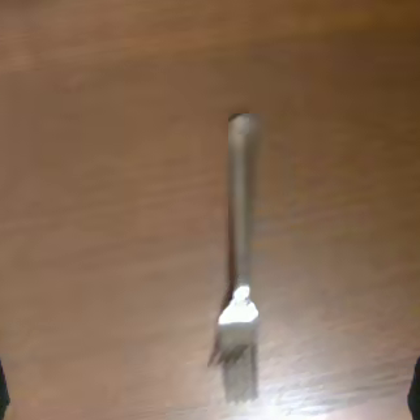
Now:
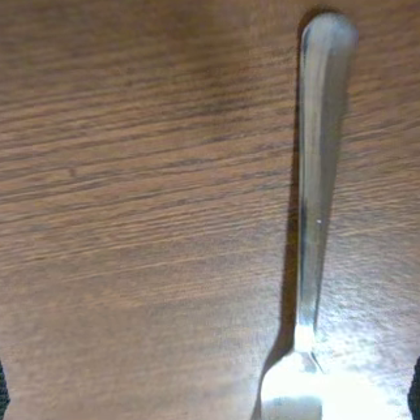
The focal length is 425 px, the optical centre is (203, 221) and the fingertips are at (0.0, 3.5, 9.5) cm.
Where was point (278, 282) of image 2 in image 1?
[223, 258]
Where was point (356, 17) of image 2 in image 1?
[259, 116]
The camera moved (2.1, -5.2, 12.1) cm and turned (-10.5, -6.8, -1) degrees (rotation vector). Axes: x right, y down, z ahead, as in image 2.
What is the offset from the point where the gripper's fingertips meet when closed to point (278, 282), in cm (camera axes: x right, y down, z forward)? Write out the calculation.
Same point in image 1: (223, 258)
Lens distortion: small
With the camera's turn undone = (223, 258) rotated by (10.5, 6.8, 1) degrees = (274, 181)
Disparity in y = 181 − 282 = -101 px
Pixels from centre = 181 − 221 = -40 px
Depth = (focal length × move down − pixels from centre × move ahead) ÷ disparity = (425 × (-5.2) − (-40) × 12.1) ÷ (-101) = (-2210 − (-484)) ÷ (-101) = -1726 ÷ (-101) = 17.1 cm
Right of the camera = (x − centre x) × depth ÷ focal length = (278 − 203) × 17.1 ÷ 425 = 3.0 cm
Down from the camera = (y − centre y) × depth ÷ focal length = (282 − 221) × 17.1 ÷ 425 = 2.5 cm
Offset = (right, down, depth) − fingertips = (3.0, 2.5, 17.1) − (0.0, 3.5, 9.5) = (3.0, -1.0, 7.6) cm
Between the fingers? no
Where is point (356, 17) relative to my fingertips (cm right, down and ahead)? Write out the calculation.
Same point in image 1: (259, 116)
Lens distortion: small
With the camera's turn undone = (259, 116) rotated by (10.5, 6.8, 1) degrees = (320, 26)
Disparity in x = 320 − 356 = -36 px
Pixels from centre = 320 − 203 = 117 px
Depth = (focal length × move right − pixels from centre × move ahead) ÷ disparity = (425 × 2.1 − 117 × 12.1) ÷ (-36) = (892.5 − 1415.7) ÷ (-36) = -523.2 ÷ (-36) = 14.5 cm
Right of the camera = (x − centre x) × depth ÷ focal length = (356 − 203) × 14.5 ÷ 425 = 5.2 cm
Down from the camera = (y − centre y) × depth ÷ focal length = (17 − 221) × 14.5 ÷ 425 = -7.0 cm
Offset = (right, down, depth) − fingertips = (5.2, -7.0, 14.5) − (0.0, 3.5, 9.5) = (5.2, -10.5, 5.0) cm
Between the fingers? no
